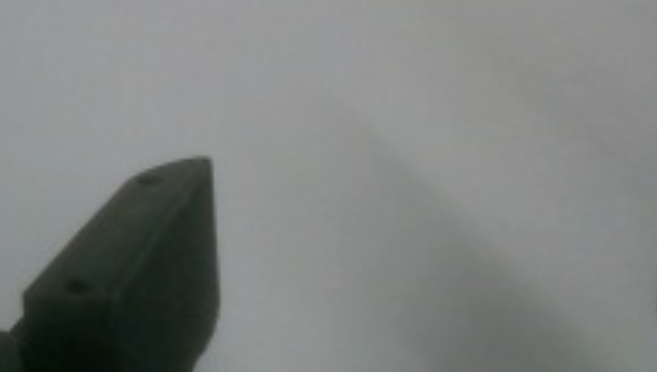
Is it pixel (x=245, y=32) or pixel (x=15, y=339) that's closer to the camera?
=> pixel (x=15, y=339)
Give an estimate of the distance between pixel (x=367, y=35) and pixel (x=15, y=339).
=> 115 millimetres
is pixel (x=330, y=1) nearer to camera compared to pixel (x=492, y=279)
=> no
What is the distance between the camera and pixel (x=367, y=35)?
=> 169 millimetres
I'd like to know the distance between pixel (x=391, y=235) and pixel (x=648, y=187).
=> 54 millimetres
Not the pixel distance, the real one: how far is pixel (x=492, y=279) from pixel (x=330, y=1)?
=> 75 millimetres
